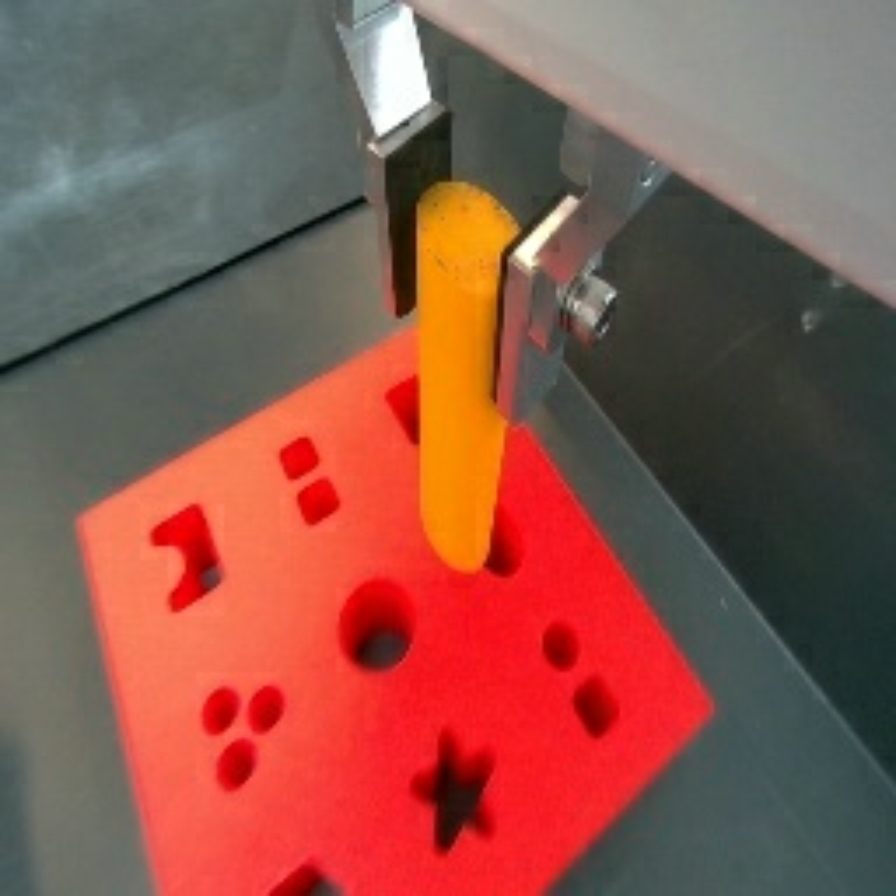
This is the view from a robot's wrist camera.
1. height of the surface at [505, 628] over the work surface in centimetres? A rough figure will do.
Roughly 5 cm.
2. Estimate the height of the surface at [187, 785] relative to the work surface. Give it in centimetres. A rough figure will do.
Roughly 5 cm.
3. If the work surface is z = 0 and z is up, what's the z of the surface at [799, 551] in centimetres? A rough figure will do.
Roughly 4 cm.
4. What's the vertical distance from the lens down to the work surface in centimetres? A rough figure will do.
Roughly 30 cm.
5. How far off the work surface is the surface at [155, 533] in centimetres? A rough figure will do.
Roughly 5 cm.
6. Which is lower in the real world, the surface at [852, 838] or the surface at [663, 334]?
The surface at [852, 838].
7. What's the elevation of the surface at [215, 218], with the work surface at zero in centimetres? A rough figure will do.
Roughly 2 cm.
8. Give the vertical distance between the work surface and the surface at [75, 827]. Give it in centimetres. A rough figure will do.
Roughly 0 cm.
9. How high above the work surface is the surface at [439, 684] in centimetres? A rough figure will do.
Roughly 5 cm.
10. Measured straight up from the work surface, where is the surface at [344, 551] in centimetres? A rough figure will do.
Roughly 5 cm.
